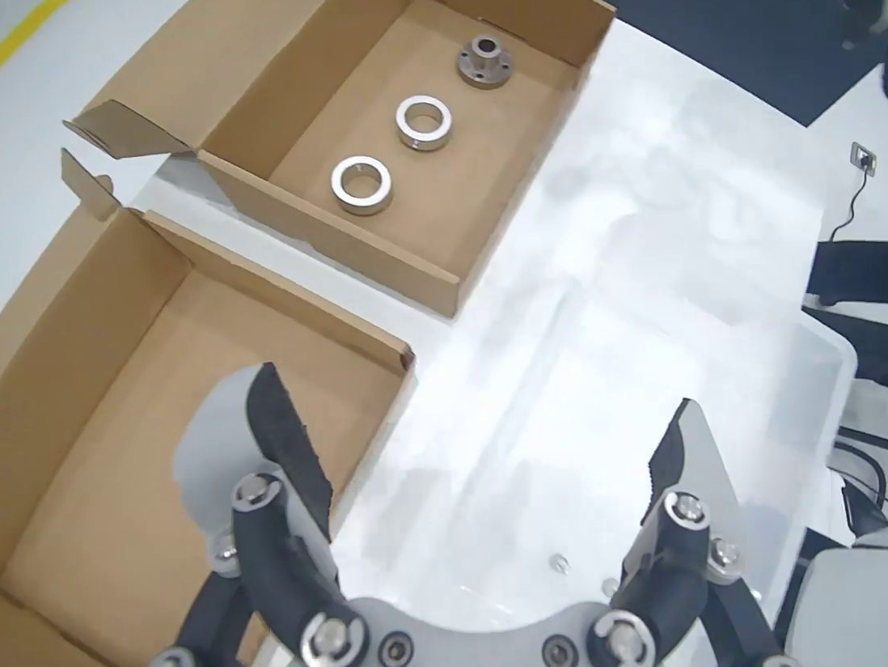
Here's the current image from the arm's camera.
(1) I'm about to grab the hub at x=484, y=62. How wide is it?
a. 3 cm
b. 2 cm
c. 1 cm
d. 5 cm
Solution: d. 5 cm
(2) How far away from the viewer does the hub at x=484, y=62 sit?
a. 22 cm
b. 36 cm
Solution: b. 36 cm
